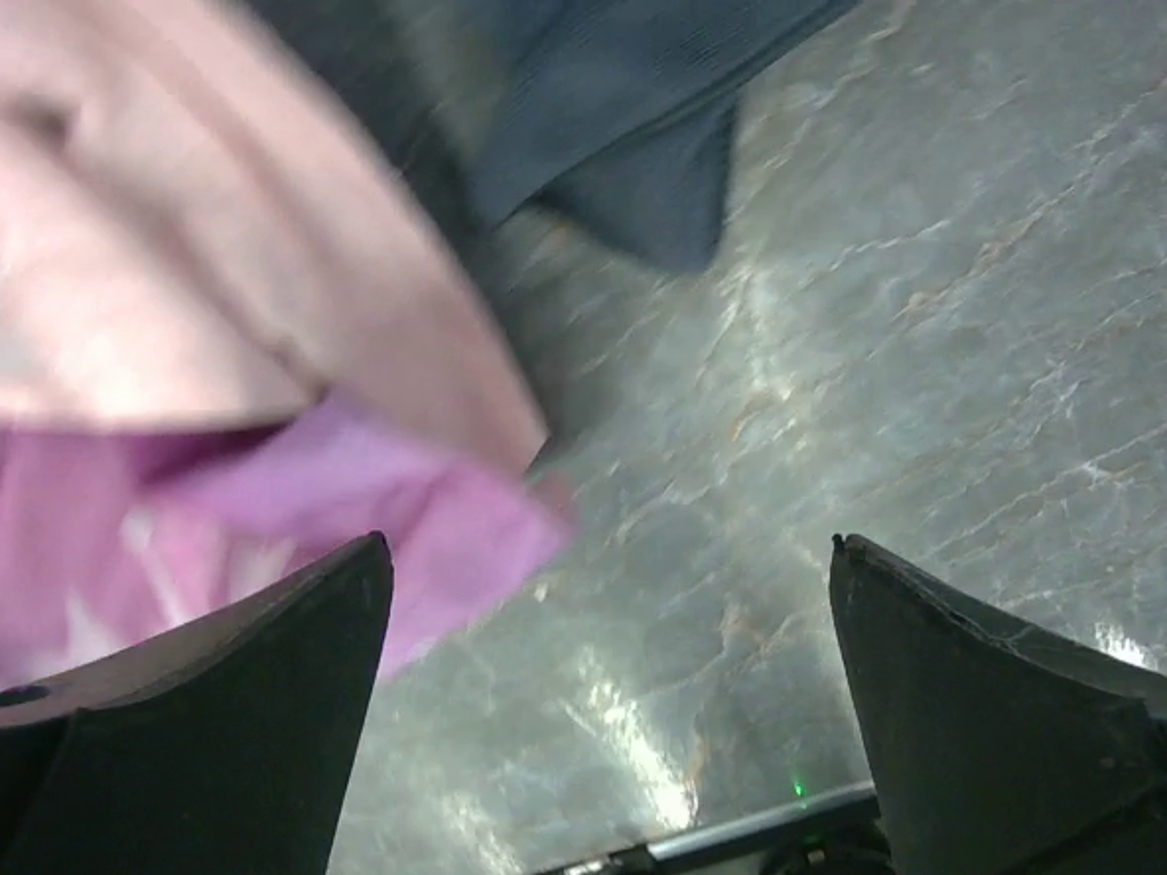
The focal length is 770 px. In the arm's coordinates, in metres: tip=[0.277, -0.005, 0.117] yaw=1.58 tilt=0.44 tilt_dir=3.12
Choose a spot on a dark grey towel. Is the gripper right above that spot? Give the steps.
Dark grey towel: at (614, 123)
Where the gripper would land: (605, 381)
Offset right in the image: about 0.003 m
Offset up in the image: about 0.076 m
Image right, in the arm's axes = (cos(yaw), sin(yaw)) = (cos(1.58), sin(1.58)) = (-0.009, 1.000)
Image up, in the arm's axes = (-sin(yaw), cos(yaw)) = (-1.000, -0.009)
Move = offset right * image right + offset up * image up = 0.003 * (-0.009, 1.000) + 0.076 * (-1.000, -0.009) = (-0.076, 0.002) m
Goal = tip + move = (0.277, -0.005) + (-0.076, 0.002) = (0.201, -0.003) m
Length of the move = sqrt((-0.076)^2 + 0.002^2) = 0.076 m
Lined up (within 0.02 m)? 0.076 >= 0.02, so no
